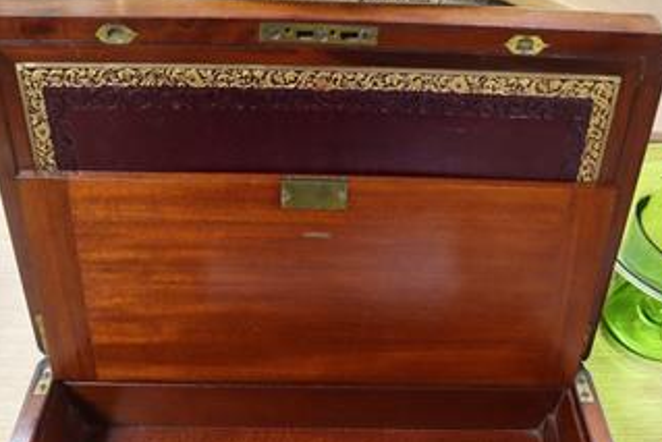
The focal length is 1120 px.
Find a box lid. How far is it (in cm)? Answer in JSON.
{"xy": [314, 185], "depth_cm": 75.6}
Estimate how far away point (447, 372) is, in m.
0.866
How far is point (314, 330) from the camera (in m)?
0.841
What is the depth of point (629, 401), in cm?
93.4
